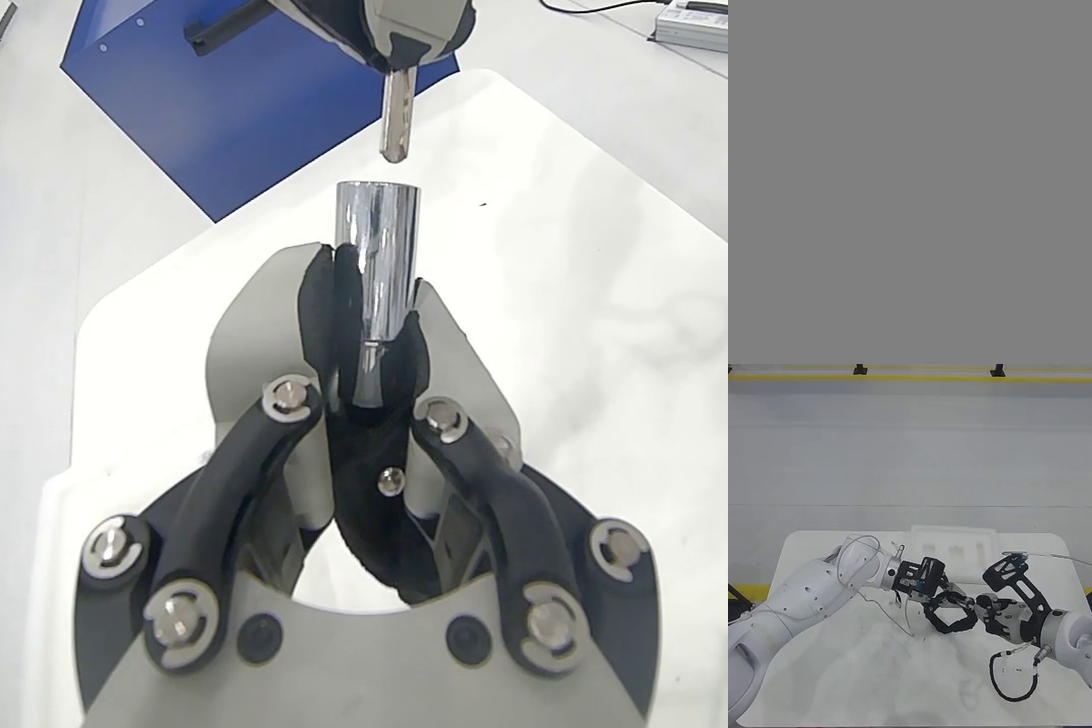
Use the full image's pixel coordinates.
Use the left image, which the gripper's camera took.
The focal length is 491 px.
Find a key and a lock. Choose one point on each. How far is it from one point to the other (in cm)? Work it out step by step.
Key: at (397, 122), depth ≈ 10.9 cm
Lock: at (376, 241), depth ≈ 11.7 cm
Offset across the image ≈ 2.6 cm
Depth offset = 11.7 - 10.9 = 0.8 cm
Total distance = √(offset across the image² + depth offset²) = √(2.6² + 0.8²) = 2.7 cm
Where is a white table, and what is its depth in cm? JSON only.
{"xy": [665, 413], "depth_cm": 30.2}
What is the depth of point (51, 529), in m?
0.40
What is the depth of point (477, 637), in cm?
6.1
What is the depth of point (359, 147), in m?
0.58
